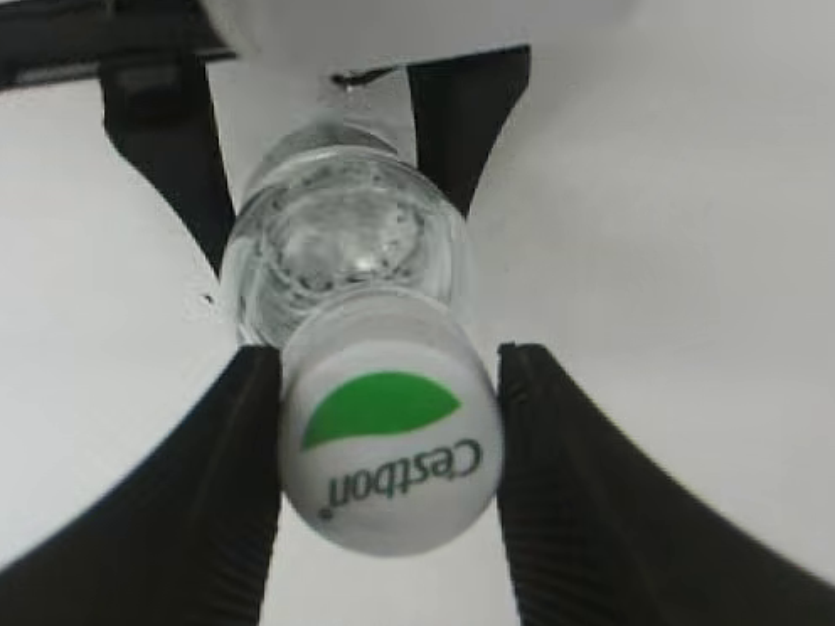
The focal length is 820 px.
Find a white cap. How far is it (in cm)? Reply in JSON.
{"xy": [391, 421], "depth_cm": 10.5}
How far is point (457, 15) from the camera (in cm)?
11.8
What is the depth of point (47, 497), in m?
0.288
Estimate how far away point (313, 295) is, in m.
0.167
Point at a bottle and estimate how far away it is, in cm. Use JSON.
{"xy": [347, 268], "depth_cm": 16.6}
